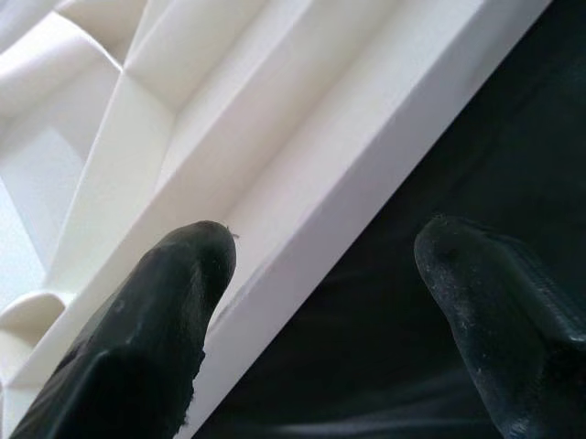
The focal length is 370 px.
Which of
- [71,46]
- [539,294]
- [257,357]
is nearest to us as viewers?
[539,294]

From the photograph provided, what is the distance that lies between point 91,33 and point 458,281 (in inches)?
9.17

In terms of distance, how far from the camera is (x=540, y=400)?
60 millimetres

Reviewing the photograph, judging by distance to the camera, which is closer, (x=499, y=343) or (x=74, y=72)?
(x=499, y=343)

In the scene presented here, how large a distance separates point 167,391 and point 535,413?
2.43 inches

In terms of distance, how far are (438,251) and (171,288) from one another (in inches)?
2.47

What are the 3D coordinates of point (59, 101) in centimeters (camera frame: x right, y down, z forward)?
(-14.4, -7.1, 22.6)

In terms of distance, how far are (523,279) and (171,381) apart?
6.3 centimetres

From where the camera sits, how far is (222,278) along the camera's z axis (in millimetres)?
92

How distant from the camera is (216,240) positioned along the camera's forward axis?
88 millimetres

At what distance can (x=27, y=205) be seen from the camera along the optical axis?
211 millimetres

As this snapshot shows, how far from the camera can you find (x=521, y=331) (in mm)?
62

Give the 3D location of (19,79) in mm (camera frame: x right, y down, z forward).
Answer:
(-169, -85, 226)

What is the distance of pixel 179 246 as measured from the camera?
0.246 ft

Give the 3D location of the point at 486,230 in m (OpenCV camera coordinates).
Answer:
(0.040, 0.003, 0.079)

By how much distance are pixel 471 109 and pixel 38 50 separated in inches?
9.26

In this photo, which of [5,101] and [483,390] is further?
[5,101]

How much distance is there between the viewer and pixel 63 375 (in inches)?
2.25

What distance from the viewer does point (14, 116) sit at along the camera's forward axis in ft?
0.79

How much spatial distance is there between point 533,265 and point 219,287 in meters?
0.07

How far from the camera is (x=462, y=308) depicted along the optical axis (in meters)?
0.08

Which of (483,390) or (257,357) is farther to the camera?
(257,357)

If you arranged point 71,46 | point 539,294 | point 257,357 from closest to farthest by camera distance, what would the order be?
point 539,294 < point 257,357 < point 71,46
